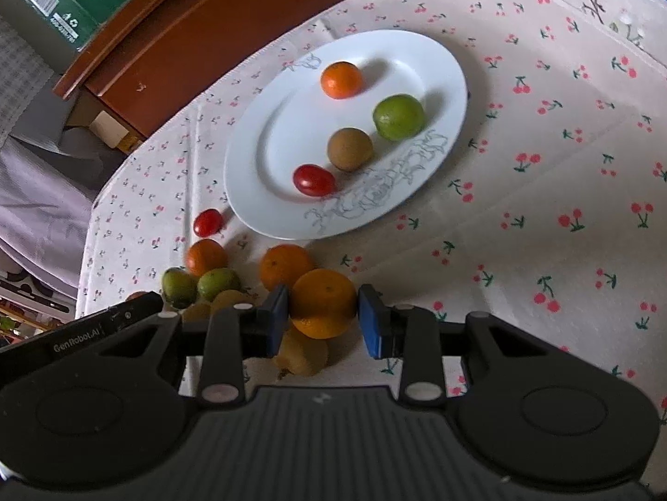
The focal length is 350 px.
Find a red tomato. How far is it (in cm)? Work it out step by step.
Location: (311, 180)
Edges: (314, 164), (314, 196)
Span in pixels = 196 - 164 = 32 px
Actual span: about 2.1 cm
Distance = focal length * actual span / span in pixels = 350 * 2.1 / 32 = 23.0 cm
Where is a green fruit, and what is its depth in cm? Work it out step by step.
Location: (399, 115)
Edges: (375, 125), (423, 109)
Span in pixels = sqrt((423 - 375)^2 + (125 - 109)^2) = 51 px
Actual span: about 3.2 cm
Distance = focal length * actual span / span in pixels = 350 * 3.2 / 51 = 22.0 cm
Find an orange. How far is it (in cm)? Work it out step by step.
Location: (324, 297)
Edges: (323, 268), (323, 338)
Span in pixels = 338 - 268 = 70 px
Actual span: about 2.9 cm
Distance = focal length * actual span / span in pixels = 350 * 2.9 / 70 = 14.5 cm
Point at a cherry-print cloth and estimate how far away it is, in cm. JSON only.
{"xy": [556, 219], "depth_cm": 14.7}
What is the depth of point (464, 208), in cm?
18.0
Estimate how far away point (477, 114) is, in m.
0.206
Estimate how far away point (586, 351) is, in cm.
11.0
